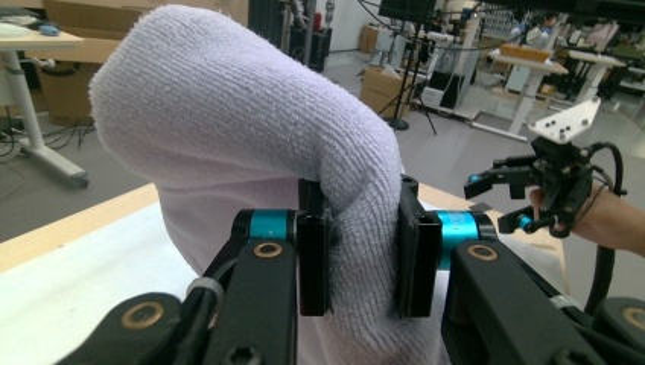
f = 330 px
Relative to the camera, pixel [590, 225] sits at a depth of 38.0 centimetres.
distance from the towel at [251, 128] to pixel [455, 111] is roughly 349.6 centimetres
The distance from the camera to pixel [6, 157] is 159.7 centimetres.
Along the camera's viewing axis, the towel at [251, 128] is 8.4 centimetres out.
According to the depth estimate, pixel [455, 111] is 324.6 centimetres from the camera.
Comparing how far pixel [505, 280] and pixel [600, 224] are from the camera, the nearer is pixel [505, 280].
